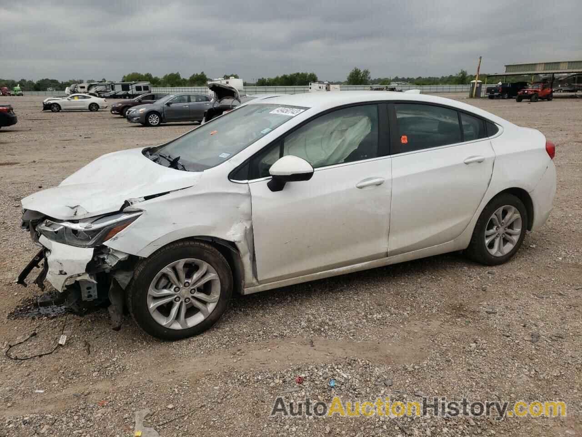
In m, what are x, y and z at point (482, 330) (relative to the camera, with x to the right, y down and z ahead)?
(1.45, 0.84, 3.56)

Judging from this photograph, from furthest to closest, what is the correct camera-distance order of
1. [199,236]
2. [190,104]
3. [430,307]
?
[190,104] > [430,307] > [199,236]

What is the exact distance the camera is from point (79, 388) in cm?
291

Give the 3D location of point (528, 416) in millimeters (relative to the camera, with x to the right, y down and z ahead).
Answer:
(1347, 1120, 2680)

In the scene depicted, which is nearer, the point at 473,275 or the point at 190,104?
the point at 473,275

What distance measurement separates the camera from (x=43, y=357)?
3.22 metres

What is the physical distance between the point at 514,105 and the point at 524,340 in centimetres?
3438

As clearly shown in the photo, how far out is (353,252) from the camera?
3.88 metres

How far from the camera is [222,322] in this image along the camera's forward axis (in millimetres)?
3670

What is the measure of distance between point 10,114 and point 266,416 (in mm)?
18616

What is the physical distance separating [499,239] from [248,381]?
297cm

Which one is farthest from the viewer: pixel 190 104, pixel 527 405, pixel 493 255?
pixel 190 104

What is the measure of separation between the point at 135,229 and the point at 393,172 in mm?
2081

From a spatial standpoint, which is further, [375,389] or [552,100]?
[552,100]

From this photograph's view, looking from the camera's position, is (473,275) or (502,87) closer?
(473,275)

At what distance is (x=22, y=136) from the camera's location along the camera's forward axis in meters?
16.7

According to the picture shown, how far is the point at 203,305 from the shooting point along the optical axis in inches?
135

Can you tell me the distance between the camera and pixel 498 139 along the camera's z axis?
450cm

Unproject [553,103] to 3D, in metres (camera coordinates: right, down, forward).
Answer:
(19.56, -8.57, 35.28)

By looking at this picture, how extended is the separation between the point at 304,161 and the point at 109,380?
1.93 metres

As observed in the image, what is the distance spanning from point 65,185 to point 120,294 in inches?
43.7

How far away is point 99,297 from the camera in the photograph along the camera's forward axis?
3.20m

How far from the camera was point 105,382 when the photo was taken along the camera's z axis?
2971 millimetres
